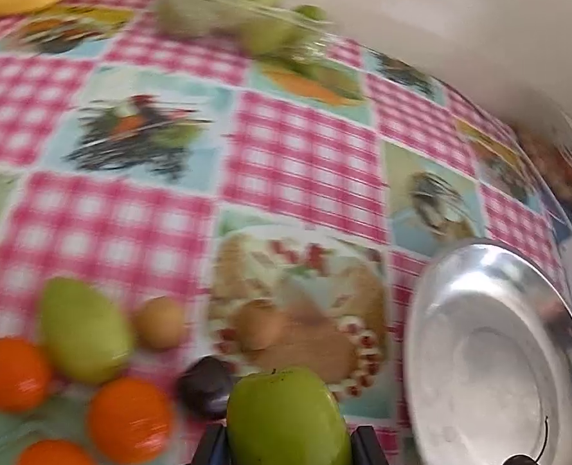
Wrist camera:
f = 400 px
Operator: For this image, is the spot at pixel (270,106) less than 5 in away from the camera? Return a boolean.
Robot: false
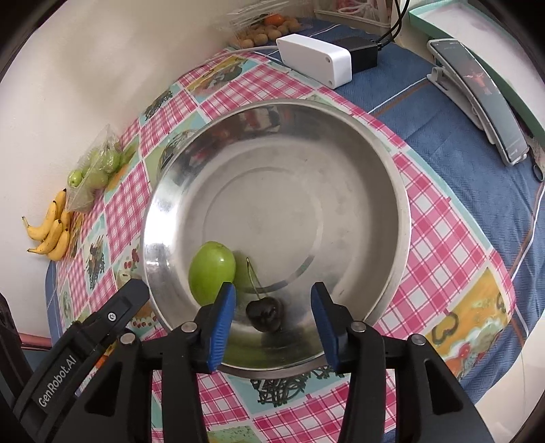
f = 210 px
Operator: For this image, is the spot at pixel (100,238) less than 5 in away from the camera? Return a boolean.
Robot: false
